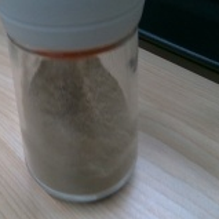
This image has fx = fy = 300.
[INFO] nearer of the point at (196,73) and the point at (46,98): The point at (46,98)
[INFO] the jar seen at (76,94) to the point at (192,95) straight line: 5.7 inches
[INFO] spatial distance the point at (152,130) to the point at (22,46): 5.0 inches
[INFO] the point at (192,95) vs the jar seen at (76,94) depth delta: 4.6 inches
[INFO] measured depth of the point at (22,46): 5.0 inches
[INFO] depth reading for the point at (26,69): 5.3 inches
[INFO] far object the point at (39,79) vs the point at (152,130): The point at (152,130)
